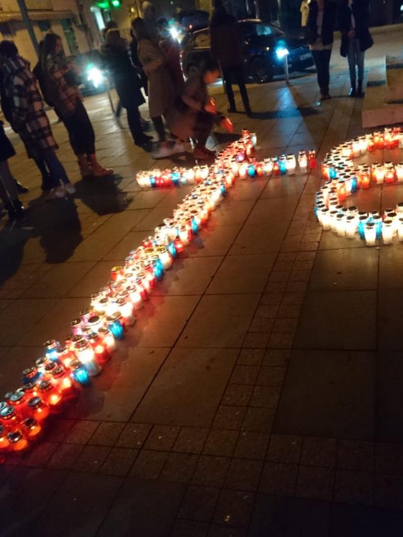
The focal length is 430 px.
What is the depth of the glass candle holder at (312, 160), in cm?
644.1
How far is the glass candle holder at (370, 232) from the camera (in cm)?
422.7
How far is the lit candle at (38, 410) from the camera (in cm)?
297.9
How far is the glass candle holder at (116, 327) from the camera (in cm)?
367.2
